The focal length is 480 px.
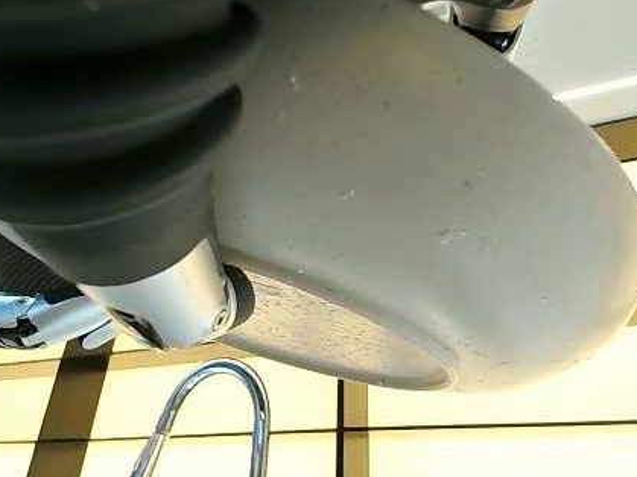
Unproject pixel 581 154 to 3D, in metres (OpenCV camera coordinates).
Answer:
(0.048, -0.015, 0.089)

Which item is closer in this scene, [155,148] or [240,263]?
[155,148]

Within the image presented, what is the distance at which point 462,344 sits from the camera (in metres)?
0.110

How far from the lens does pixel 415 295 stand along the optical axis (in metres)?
0.094

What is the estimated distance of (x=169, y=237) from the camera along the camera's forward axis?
0.269 feet

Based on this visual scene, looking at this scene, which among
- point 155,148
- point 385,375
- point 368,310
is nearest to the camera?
point 155,148

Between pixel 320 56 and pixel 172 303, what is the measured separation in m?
0.057

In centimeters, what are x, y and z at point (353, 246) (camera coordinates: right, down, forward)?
(0.7, 0.2, 9.0)

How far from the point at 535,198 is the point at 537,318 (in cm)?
3.4

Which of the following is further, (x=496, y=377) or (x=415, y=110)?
(x=496, y=377)

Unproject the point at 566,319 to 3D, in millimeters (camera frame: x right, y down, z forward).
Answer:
(58, 19, 112)

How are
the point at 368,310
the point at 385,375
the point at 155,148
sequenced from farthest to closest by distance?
the point at 385,375 → the point at 368,310 → the point at 155,148

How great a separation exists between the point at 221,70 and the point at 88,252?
0.135 feet

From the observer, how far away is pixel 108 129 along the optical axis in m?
0.058

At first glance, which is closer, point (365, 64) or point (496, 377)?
point (365, 64)

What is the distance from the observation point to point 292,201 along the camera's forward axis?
0.087 m

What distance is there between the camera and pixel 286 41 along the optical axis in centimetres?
7.8

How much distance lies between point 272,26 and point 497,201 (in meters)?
0.049

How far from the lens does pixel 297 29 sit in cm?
7.8

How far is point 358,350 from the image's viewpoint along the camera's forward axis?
23.0cm

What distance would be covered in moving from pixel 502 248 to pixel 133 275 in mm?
69

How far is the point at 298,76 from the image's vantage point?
0.080m

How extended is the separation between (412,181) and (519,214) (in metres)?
0.021
